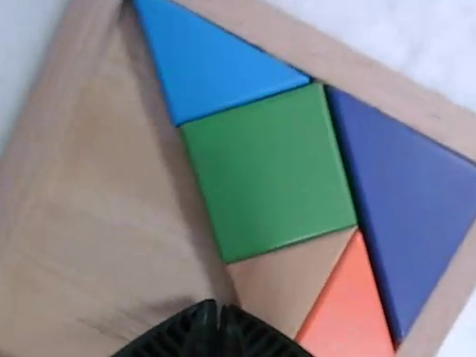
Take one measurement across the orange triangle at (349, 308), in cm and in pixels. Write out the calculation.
Physical size ≈ 2.1 cm
Edges: (321, 292), (389, 331)
Size in the image = √((389 − 321)² + (331 − 292)²) = 78 px
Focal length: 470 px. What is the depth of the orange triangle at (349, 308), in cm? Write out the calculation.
Depth = focal length × physical size / size in the image = 470 × 2.1 / 78 = 12.7 cm
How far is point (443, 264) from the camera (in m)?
0.12
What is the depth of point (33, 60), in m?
0.12
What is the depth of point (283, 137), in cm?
11.7
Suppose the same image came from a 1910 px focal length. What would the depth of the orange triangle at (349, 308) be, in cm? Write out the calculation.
Depth = focal length × physical size / size in the image = 1910 × 2.1 / 78 = 51.4 cm
